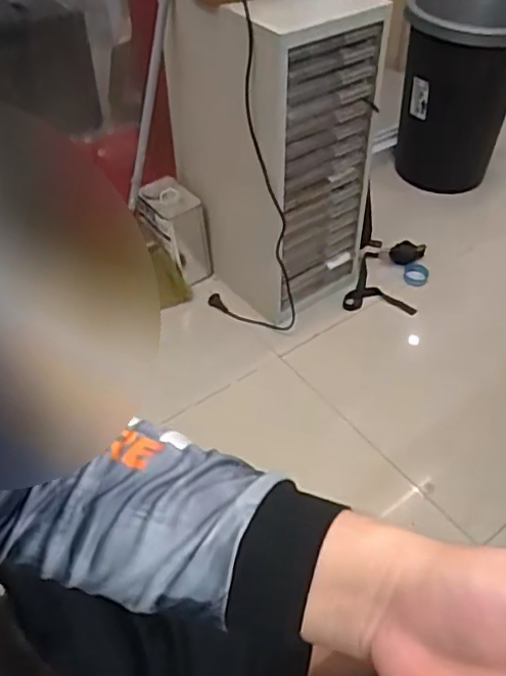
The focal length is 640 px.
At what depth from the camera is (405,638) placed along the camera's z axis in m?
0.293

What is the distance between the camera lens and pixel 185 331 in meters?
1.721

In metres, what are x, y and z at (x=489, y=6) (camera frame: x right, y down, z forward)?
(0.579, -0.813, 1.537)

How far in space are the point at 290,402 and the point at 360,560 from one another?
4.171 ft

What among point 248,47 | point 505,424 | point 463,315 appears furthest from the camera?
point 463,315

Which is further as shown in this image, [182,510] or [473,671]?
[182,510]

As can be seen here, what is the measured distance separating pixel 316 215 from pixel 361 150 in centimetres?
18.3

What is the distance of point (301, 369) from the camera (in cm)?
155.5

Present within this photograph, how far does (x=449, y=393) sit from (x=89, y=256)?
39.25 inches

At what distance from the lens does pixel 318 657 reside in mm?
569

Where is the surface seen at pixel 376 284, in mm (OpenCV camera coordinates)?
(332, -143, 1710)

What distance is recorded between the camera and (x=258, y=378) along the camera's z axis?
63.40 inches

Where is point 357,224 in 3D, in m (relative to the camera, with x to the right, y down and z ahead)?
(0.257, -0.280, 1.569)

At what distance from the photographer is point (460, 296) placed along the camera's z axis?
170.9 cm

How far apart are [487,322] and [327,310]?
426 mm

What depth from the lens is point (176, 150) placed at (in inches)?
66.55

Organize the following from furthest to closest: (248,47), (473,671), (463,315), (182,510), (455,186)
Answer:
1. (455,186)
2. (463,315)
3. (248,47)
4. (182,510)
5. (473,671)

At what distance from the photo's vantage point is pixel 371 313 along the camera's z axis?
1655 mm

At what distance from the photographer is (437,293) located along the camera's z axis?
1720mm

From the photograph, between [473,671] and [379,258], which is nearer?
[473,671]

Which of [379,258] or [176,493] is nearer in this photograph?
[176,493]

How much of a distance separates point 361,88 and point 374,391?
70.4 cm

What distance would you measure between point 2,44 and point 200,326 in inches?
32.20
